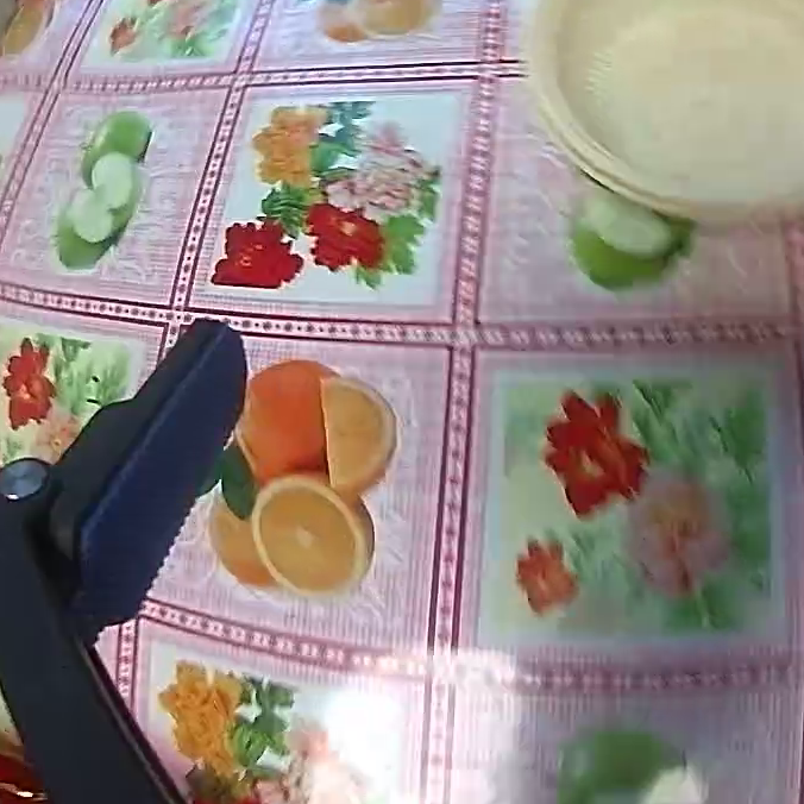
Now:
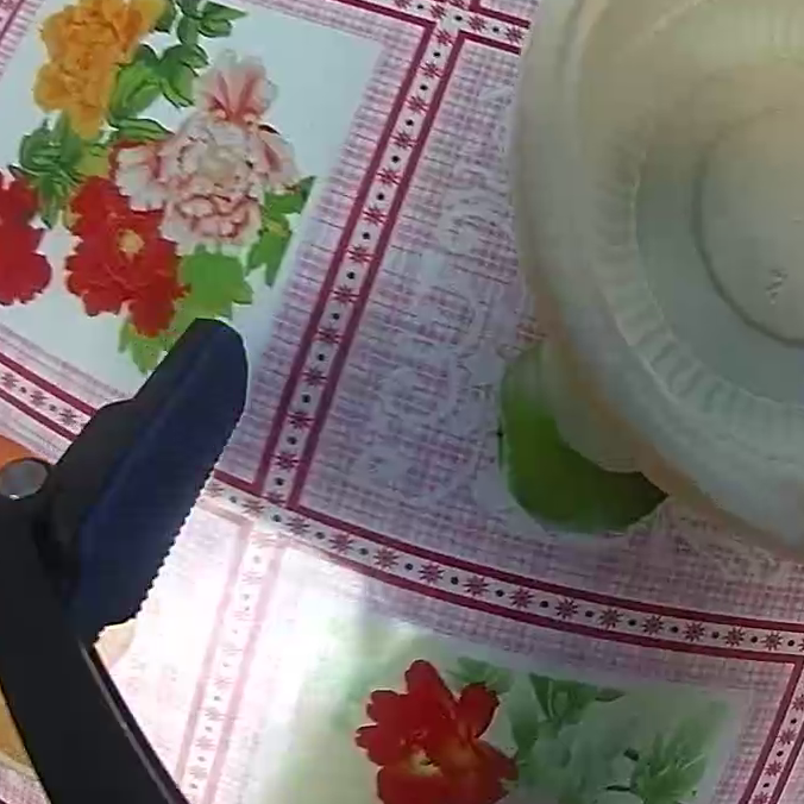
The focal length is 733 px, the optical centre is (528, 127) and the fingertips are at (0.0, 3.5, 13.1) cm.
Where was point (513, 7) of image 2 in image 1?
[517, 55]
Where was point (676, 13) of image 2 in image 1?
[599, 23]
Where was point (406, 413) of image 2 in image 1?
[523, 257]
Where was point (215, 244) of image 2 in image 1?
[398, 212]
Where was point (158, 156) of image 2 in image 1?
[351, 182]
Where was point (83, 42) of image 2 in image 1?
[282, 143]
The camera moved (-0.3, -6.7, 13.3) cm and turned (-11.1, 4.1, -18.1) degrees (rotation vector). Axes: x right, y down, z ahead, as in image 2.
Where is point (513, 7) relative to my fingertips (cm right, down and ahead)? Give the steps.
Match in image 1: (517, 55)
Lens distortion: small
With the camera's turn undone = (517, 55) rotated by (11.1, -4.1, 18.1) degrees = (511, -99)
Disparity in y = -99 - 7 = -106 px
Pixels from centre = -99 - 127 = -226 px
Depth = (focal length · move down - pixels from centre · move ahead) / disparity = (733 · (-6.7) - (-226) · 13.3) / (-106) = (-4911.1 - (-3005.8)) / (-106) = -1905.3 / (-106) = 18.0 cm
Right of the camera = (x - centre x) · depth / focal length = (513 - 528) · 18.0 / 733 = -0.4 cm
Down from the camera = (y - centre y) · depth / focal length = (7 - 127) · 18.0 / 733 = -2.9 cm
Offset = (right, down, depth) - fingertips = (-0.4, -2.9, 18.0) - (0.0, 3.5, 13.1) = (-0.4, -6.4, 4.9) cm
If I closed now, would that point be between the fingertips? no
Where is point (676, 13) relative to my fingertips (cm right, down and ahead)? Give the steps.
Match in image 1: (599, 23)
Lens distortion: small
With the camera's turn undone = (599, 23) rotated by (11.1, -4.1, 18.1) degrees = (602, -104)
Disparity in y = -104 - 13 = -117 px
Pixels from centre = -104 - 127 = -231 px
Depth = (focal length · move down - pixels from centre · move ahead) / disparity = (733 · (-6.7) - (-231) · 13.3) / (-117) = (-4911.1 - (-3072.3)) / (-117) = -1838.8 / (-117) = 15.7 cm
Right of the camera = (x - centre x) · depth / focal length = (676 - 528) · 15.7 / 733 = 3.2 cm
Down from the camera = (y - centre y) · depth / focal length = (13 - 127) · 15.7 / 733 = -2.4 cm
Offset = (right, down, depth) - fingertips = (3.2, -2.4, 15.7) - (0.0, 3.5, 13.1) = (3.2, -5.9, 2.6) cm
If I closed now, would that point be between the fingertips? no
